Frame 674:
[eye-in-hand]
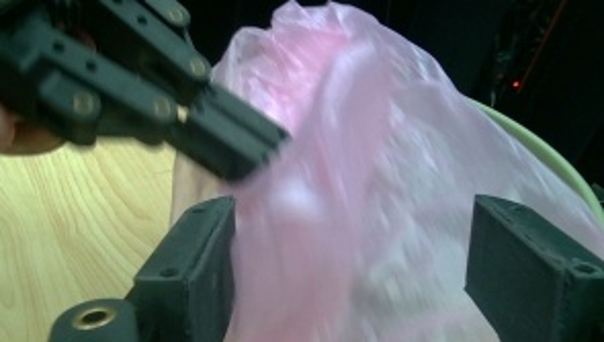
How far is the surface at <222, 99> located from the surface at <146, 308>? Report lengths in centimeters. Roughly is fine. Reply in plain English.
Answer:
The real-world distance between the surface at <222, 99> and the surface at <146, 308> is approximately 10 centimetres.
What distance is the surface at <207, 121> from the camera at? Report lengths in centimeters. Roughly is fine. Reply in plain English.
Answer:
The distance from the camera to the surface at <207, 121> comes out to 15 centimetres.
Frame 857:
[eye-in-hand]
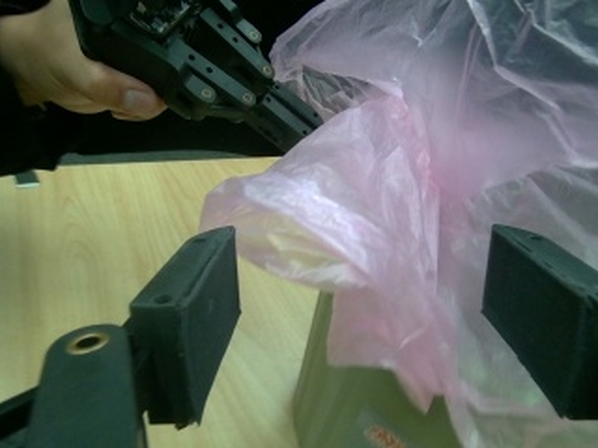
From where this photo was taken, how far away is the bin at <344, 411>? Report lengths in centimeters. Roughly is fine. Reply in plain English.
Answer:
The depth of the bin at <344, 411> is 23 centimetres.
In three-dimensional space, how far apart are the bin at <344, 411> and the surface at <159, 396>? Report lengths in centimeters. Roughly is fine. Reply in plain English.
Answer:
Between the bin at <344, 411> and the surface at <159, 396>, the distance is 19 centimetres.
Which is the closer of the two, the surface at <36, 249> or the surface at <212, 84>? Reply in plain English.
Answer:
The surface at <36, 249> and the surface at <212, 84> differ in depth, and the closer of them is the surface at <212, 84>.
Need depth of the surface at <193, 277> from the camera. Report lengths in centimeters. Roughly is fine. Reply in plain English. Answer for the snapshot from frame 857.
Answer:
The scene depth at the surface at <193, 277> is 8 centimetres.
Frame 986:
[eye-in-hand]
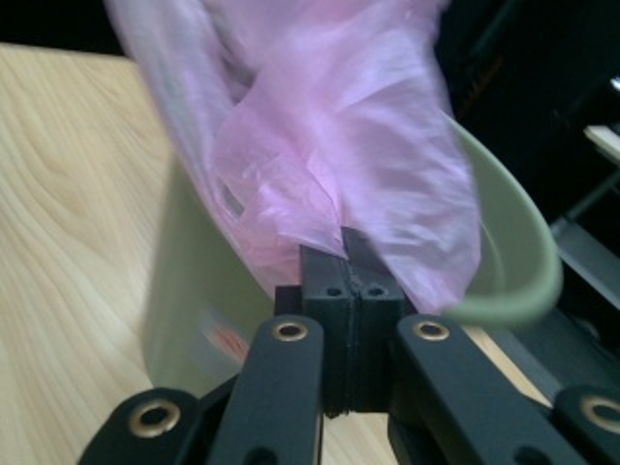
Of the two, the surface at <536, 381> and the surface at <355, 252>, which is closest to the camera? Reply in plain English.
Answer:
Out of the surface at <536, 381> and the surface at <355, 252>, closest to the camera is the surface at <355, 252>.
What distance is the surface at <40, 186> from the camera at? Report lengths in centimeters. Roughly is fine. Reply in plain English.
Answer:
The surface at <40, 186> is at a depth of 35 centimetres.
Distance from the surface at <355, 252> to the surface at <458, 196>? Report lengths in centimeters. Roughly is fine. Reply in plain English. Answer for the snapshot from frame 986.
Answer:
The distance of the surface at <458, 196> from the surface at <355, 252> is about 5 centimetres.
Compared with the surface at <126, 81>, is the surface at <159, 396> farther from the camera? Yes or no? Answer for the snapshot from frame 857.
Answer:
No.
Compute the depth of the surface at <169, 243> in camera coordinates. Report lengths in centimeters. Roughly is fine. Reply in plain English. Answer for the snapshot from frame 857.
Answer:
From where the picture was taken, the surface at <169, 243> is about 45 centimetres away.
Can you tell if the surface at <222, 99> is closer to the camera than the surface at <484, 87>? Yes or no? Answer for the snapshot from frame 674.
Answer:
Yes.
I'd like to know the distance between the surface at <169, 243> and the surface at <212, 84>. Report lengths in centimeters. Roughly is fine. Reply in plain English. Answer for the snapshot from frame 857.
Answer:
The segment joining the surface at <169, 243> and the surface at <212, 84> has a length of 27 centimetres.
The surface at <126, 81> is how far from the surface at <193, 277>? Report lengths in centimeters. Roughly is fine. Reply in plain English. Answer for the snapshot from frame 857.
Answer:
Straight-line distance, the surface at <193, 277> to the surface at <126, 81>: 16 centimetres.
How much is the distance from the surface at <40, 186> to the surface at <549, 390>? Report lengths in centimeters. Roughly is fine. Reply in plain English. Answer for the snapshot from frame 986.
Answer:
Measured in 3D, the distance from the surface at <40, 186> to the surface at <549, 390> is 171 centimetres.
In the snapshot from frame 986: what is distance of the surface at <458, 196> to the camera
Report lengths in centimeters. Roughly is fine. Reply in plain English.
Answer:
The camera sees the surface at <458, 196> at a depth of 13 centimetres.
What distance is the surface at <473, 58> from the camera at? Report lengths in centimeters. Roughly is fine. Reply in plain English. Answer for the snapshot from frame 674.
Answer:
The depth of the surface at <473, 58> is 156 centimetres.
